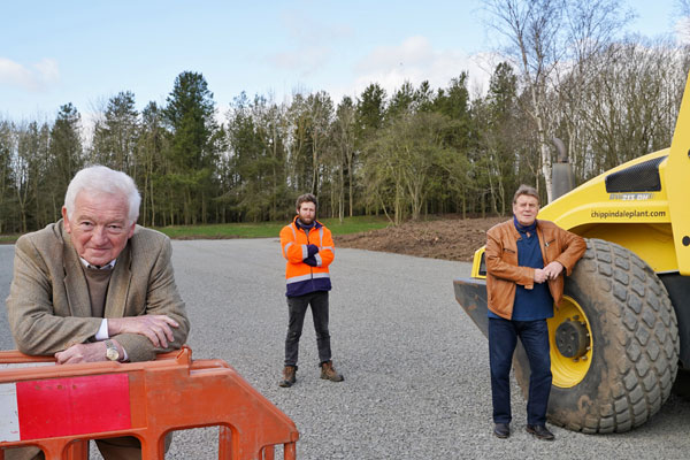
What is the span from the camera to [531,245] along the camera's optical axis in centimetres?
365

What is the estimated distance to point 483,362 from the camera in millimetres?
5418

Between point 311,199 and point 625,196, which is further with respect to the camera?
point 311,199

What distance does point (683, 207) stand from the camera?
3.10 metres

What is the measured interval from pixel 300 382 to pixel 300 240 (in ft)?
4.26

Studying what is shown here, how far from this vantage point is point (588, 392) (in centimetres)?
346

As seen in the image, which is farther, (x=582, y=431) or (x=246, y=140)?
(x=246, y=140)

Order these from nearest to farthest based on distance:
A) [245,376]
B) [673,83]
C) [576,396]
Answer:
[576,396], [245,376], [673,83]

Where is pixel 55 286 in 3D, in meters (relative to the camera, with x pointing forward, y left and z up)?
(2.03, 1.07, -0.21)

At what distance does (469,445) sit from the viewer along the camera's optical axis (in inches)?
138

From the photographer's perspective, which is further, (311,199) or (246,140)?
(246,140)

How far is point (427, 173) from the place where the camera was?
3656 cm

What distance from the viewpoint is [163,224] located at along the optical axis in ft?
167

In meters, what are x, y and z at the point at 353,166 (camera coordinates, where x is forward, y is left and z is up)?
(50.19, -0.79, 5.83)

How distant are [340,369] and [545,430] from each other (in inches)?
88.1

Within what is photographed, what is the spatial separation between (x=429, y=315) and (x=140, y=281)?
19.9 feet

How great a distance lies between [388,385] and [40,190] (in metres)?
46.4

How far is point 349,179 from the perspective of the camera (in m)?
50.8

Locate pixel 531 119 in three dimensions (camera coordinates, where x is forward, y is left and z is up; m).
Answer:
(23.41, -7.96, 4.72)

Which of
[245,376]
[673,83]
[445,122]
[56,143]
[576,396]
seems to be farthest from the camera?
[56,143]

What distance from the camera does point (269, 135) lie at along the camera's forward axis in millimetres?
50375

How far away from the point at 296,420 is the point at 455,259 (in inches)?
460

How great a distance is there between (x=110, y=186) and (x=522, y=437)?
2984 mm
